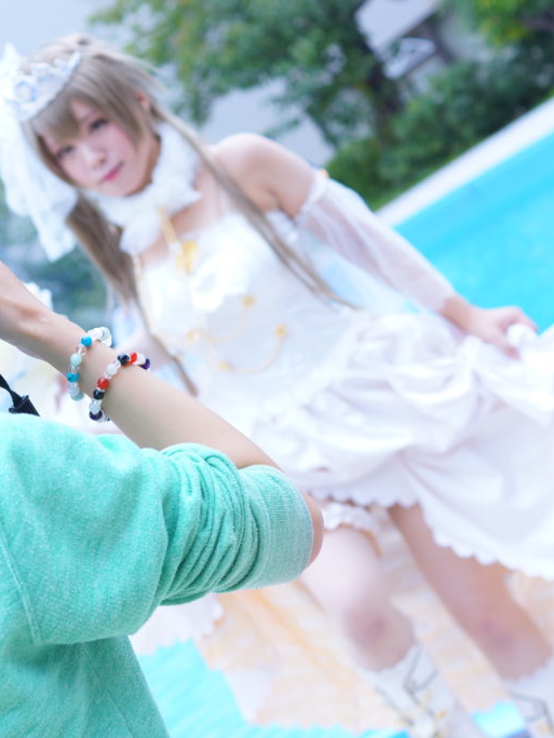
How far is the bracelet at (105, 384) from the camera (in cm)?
120.0
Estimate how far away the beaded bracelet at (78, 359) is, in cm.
121.5
